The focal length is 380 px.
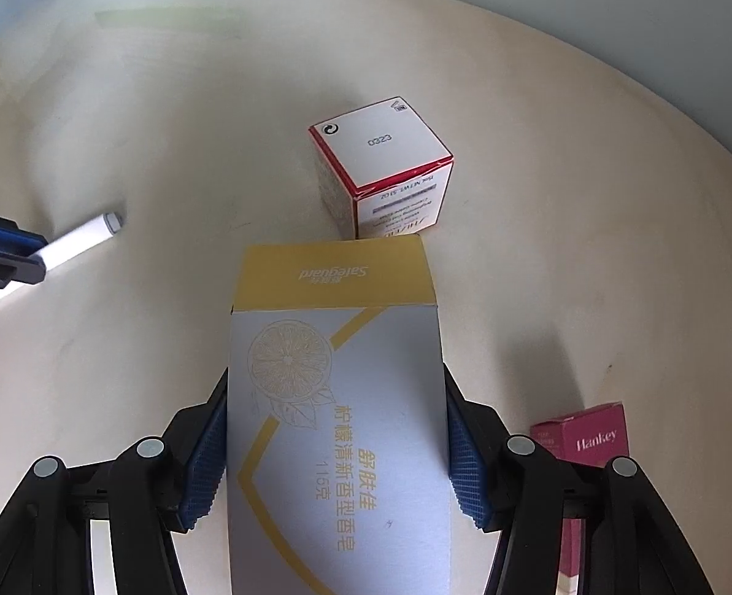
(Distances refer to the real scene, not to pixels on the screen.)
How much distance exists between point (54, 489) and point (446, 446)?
0.096 m

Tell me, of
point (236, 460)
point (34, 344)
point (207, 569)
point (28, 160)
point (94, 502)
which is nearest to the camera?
point (94, 502)

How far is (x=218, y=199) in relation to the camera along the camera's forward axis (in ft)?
0.551

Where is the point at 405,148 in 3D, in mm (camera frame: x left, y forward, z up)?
(-14, 122, 51)

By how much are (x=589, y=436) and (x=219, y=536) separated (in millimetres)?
137

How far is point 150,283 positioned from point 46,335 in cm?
7.1

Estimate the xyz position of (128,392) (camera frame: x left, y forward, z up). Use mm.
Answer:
(100, 134, -42)

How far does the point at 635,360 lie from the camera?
13.9 centimetres

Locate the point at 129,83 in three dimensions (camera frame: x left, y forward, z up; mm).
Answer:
(178, 210, 163)

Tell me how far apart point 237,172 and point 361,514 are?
0.530 ft

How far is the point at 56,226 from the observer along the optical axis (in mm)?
165

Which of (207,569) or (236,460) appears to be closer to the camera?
(236,460)

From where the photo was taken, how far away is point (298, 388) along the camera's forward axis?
3.85 inches

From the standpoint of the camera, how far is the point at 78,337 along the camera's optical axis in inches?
5.58

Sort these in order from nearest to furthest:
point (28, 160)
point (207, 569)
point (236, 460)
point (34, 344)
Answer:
point (236, 460)
point (207, 569)
point (34, 344)
point (28, 160)

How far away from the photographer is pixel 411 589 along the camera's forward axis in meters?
0.078

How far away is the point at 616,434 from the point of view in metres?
0.103

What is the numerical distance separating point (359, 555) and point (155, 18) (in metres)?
0.436

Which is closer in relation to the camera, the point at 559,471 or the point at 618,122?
the point at 559,471

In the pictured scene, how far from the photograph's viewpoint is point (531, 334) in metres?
0.144

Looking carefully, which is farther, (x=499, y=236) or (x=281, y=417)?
(x=499, y=236)

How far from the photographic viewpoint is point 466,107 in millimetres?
191

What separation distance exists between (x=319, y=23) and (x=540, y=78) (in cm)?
16.6
